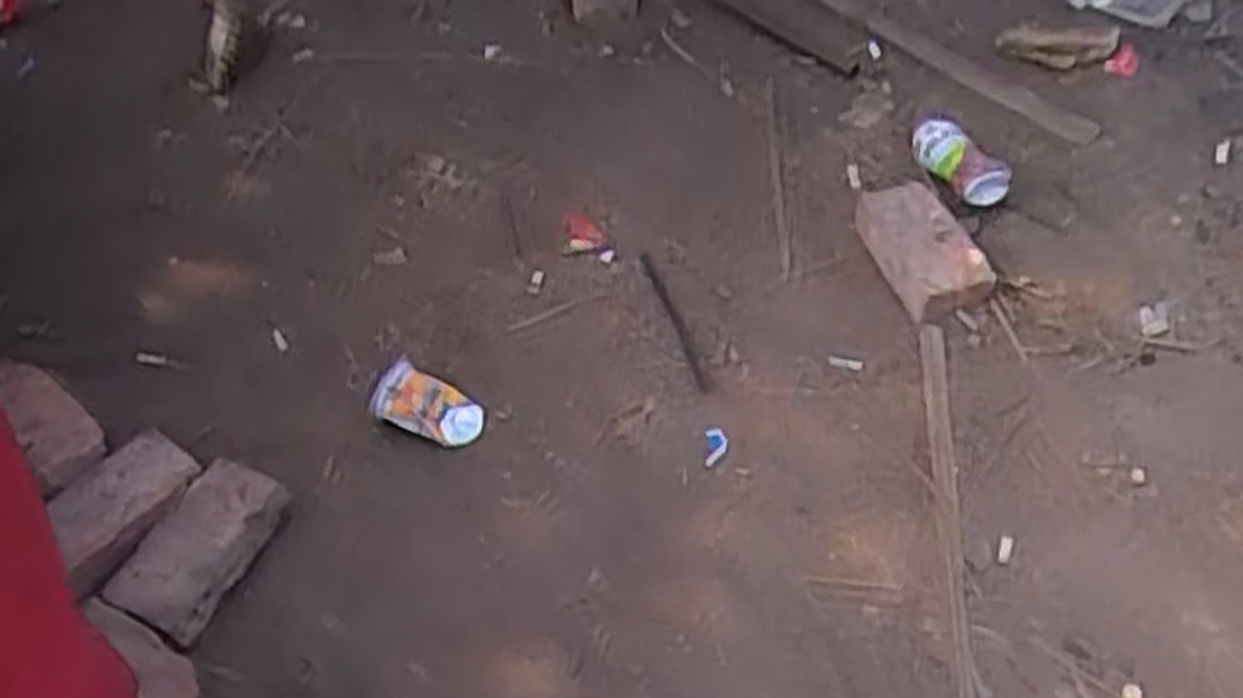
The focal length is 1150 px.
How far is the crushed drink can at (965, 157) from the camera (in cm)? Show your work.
Opposite edges: (915, 126), (1004, 199)
Physical size ≈ 12.2 cm
Size in pixels = √((1004 − 915)² + (199 − 126)²) = 115 px
Depth = focal length × physical size ÷ size in pixels = 1150 × 12.2 ÷ 115 = 122.0 cm
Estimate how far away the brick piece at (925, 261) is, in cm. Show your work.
Opposite edges: (882, 189), (960, 305)
Physical size ≈ 14.3 cm
Size in pixels = √((960 − 882)² + (305 − 189)²) = 140 px
Depth = focal length × physical size ÷ size in pixels = 1150 × 14.3 ÷ 140 = 117.5 cm
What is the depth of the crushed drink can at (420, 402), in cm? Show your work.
Opposite edges: (380, 377), (479, 437)
Physical size ≈ 10.7 cm
Size in pixels = √((479 − 380)² + (437 − 377)²) = 116 px
Depth = focal length × physical size ÷ size in pixels = 1150 × 10.7 ÷ 116 = 106.1 cm
